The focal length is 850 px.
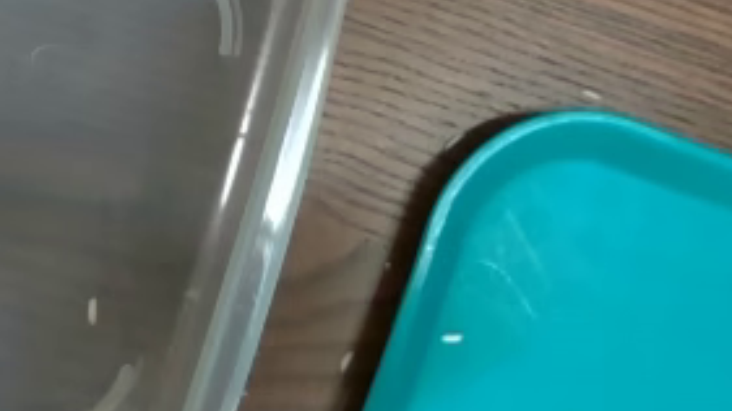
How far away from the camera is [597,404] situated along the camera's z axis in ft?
0.865

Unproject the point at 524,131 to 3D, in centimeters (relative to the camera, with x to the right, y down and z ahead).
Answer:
(4.6, -2.2, 24.4)

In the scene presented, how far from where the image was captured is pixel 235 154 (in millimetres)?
246

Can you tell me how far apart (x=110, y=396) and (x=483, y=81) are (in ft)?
0.461

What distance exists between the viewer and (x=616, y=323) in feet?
0.862

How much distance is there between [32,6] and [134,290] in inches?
3.35

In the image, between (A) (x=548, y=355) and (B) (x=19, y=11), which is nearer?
(B) (x=19, y=11)

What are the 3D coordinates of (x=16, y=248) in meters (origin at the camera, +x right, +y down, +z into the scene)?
(-0.097, 0.011, 0.240)

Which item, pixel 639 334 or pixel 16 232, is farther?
pixel 639 334

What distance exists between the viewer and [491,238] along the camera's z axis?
0.842 ft

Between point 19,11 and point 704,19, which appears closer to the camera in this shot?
point 19,11

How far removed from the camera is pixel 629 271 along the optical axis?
26.2 centimetres

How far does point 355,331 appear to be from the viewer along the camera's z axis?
0.839 ft

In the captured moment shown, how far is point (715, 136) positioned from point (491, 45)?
0.079m

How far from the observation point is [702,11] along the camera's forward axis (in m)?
0.263

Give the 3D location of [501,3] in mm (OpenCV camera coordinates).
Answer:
(42, -62, 255)

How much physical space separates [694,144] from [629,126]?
2.2 cm

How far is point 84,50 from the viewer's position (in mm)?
239

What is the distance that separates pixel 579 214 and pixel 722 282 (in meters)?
0.052

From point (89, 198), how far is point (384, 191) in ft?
0.276

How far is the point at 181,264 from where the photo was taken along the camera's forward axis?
0.245 meters
